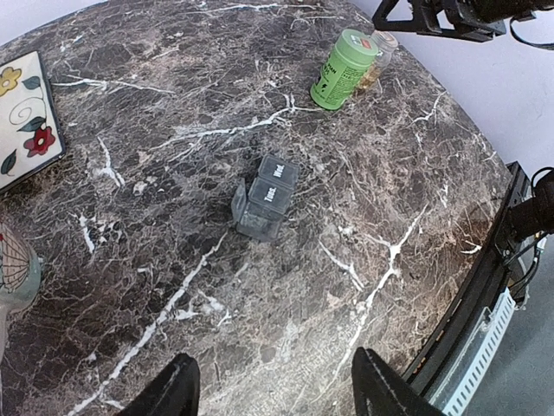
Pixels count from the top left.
Q1. Which horizontal direction in the frame leads the green bottle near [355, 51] to the flowered tile? Return JSON.
A1. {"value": "left"}

Q2. Considering only the vertical axis of the image, is the green bottle down or up from the flowered tile? Return JSON.
A2. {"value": "up"}

